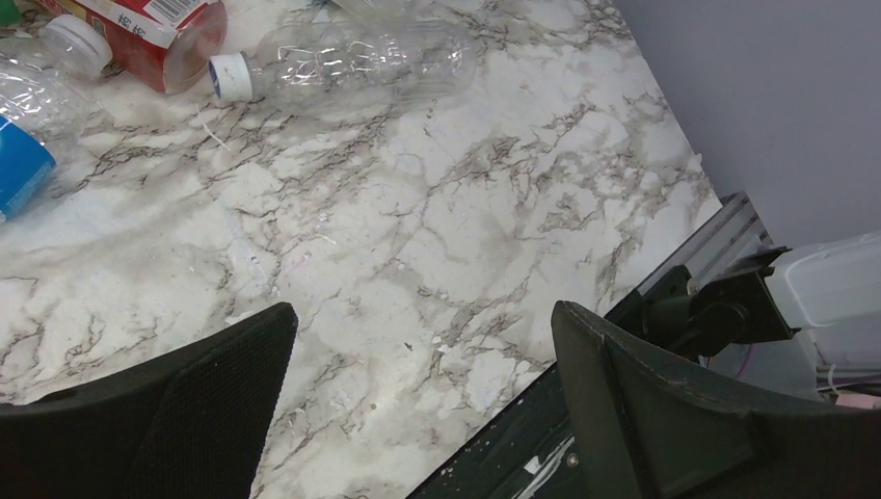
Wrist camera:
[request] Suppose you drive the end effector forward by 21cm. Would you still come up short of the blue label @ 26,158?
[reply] No.
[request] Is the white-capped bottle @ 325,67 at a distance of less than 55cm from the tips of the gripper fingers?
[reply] Yes.
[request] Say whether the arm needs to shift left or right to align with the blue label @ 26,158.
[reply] Left.
